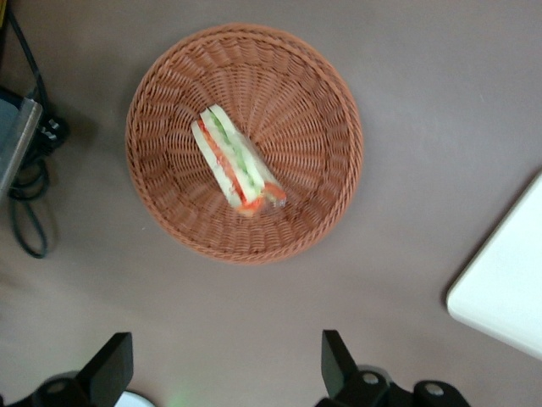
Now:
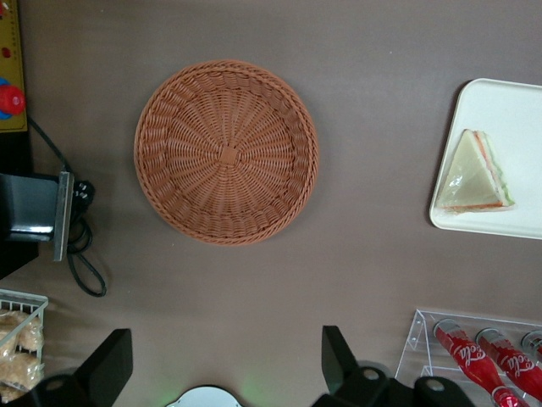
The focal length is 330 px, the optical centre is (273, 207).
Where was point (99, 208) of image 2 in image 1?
[68, 156]
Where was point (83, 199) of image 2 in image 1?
[49, 140]
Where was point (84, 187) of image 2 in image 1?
[54, 126]
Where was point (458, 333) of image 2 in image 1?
out of view
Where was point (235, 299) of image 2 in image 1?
[195, 313]
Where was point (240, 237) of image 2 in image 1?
[226, 252]
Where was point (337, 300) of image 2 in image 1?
[309, 351]
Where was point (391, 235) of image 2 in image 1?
[396, 302]
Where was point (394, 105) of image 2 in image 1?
[459, 161]
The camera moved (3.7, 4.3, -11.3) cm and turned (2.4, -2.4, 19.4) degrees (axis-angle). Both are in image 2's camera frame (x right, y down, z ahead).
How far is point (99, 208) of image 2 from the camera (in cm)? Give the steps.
In image 1: (68, 156)
Lens distortion: small
Without the rotation = (68, 156) rotated by (-2.4, 2.4, -19.4) degrees = (84, 238)
Disparity in y = 238 − 208 = 30 px
Pixels from centre = 238 − 207 = 31 px
Depth = (focal length × move down − pixels from centre × move ahead) ÷ disparity = (330 × 4.3 − 31 × (-11.3)) ÷ 30 = (1419 − (-350.3)) ÷ 30 = 1769.3 ÷ 30 = 59.0 cm
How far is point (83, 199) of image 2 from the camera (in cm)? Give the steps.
In image 1: (49, 140)
Lens distortion: small
Without the rotation = (49, 140) rotated by (-2.4, 2.4, -19.4) degrees = (62, 229)
Disparity in y = 229 − 199 = 30 px
Pixels from centre = 229 − 207 = 22 px
Depth = (focal length × move down − pixels from centre × move ahead) ÷ disparity = (330 × 4.3 − 22 × (-11.3)) ÷ 30 = (1419 − (-248.6)) ÷ 30 = 1667.6 ÷ 30 = 55.6 cm
